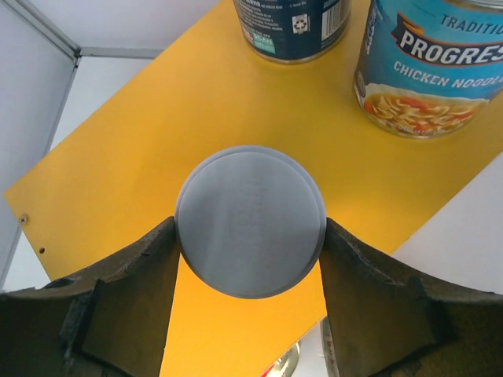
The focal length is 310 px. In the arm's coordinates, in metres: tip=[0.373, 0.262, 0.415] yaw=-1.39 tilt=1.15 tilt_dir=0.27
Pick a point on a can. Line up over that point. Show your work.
Can: pixel (288, 31)
Spot straight below the gripper: (250, 223)
Gap right in the picture ≈ 0.021 m
Gap up in the picture ≈ 0.127 m
Picture right, in the arm's axes = (cos(yaw), sin(yaw)) = (cos(-1.39), sin(-1.39)) = (0.180, -0.984)
Picture up, in the arm's axes = (-sin(yaw), cos(yaw)) = (0.984, 0.180)
Move = gap right × picture right + gap up × picture up = 0.021 × (0.180, -0.984) + 0.127 × (0.984, 0.180) = (0.129, 0.002) m
New position = tip + move = (0.373, 0.262) + (0.129, 0.002) = (0.502, 0.264) m
Length of the move = √(0.129² + 0.002²) = 0.129 m
Already lined up (within 0.02 m)? 0.129 ≥ 0.02, so no
